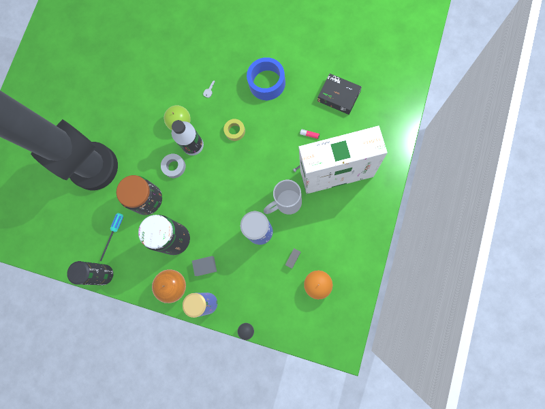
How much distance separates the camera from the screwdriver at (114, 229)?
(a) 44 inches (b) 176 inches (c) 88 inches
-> (a) 44 inches
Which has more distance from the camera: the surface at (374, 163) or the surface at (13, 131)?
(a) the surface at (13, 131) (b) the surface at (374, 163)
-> (b) the surface at (374, 163)
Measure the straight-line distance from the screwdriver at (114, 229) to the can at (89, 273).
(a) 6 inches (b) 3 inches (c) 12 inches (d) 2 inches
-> (a) 6 inches
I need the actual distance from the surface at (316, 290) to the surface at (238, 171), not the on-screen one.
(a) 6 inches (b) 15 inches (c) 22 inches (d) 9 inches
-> (b) 15 inches
